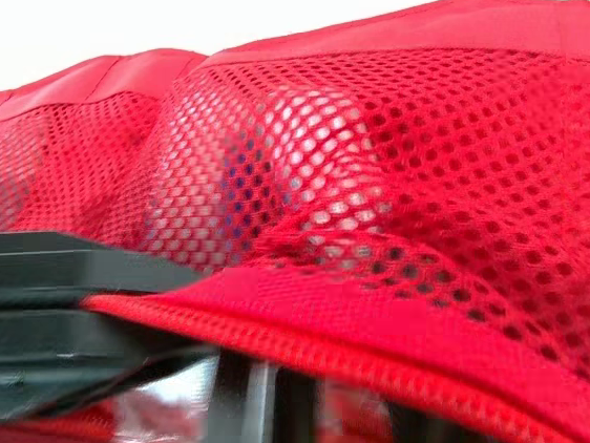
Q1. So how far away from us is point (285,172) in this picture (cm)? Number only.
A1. 9.6

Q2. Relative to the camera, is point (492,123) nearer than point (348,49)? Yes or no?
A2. yes

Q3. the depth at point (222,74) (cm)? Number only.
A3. 12.4

